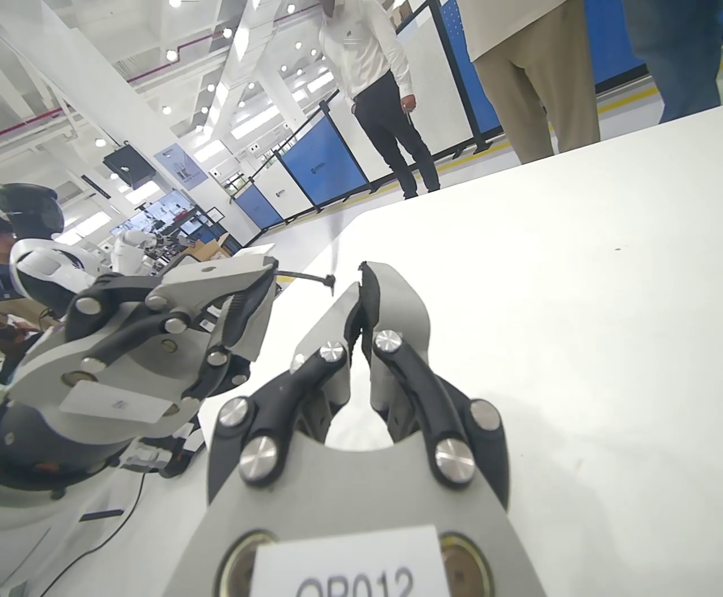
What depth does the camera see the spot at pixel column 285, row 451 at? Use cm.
6.0 cm.

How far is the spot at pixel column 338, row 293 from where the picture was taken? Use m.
That's 0.443 m.

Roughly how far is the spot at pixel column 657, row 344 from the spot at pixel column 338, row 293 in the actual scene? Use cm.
I'd say 36.5 cm.

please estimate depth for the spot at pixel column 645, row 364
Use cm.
Roughly 15.6 cm from the viewpoint.

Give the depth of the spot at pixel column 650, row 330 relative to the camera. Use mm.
Roughly 167 mm from the viewpoint.

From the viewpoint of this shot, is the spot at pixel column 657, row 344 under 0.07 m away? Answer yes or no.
No.

